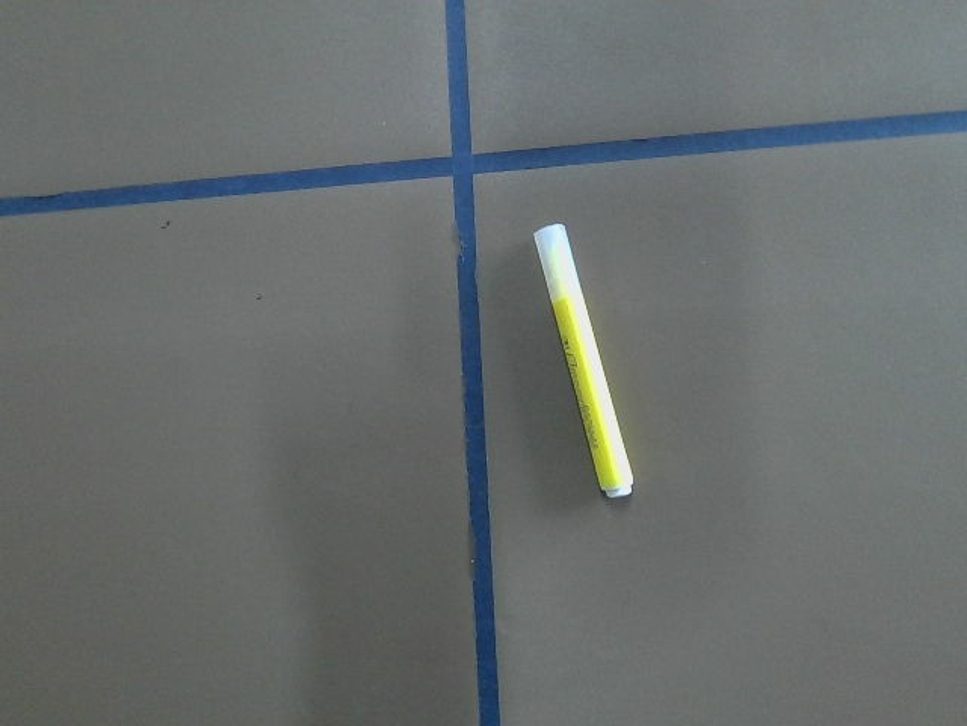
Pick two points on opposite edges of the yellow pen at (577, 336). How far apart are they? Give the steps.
Actual size ~ 13.3 cm
Edge pixels: (547, 225), (620, 496)
Apparent size = sqrt((620 - 547)**2 + (496 - 225)**2) = 281 px
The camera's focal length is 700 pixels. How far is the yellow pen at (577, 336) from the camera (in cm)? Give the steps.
Distance from the camera = focal length * actual size / apparent size = 700 * 13.3 / 281 = 33.1 cm
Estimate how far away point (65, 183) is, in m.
0.379
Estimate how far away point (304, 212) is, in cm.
36.3
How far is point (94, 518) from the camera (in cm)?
36.8
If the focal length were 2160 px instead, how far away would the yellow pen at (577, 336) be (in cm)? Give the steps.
Distance from the camera = focal length * actual size / apparent size = 2160 * 13.3 / 281 = 102.2 cm
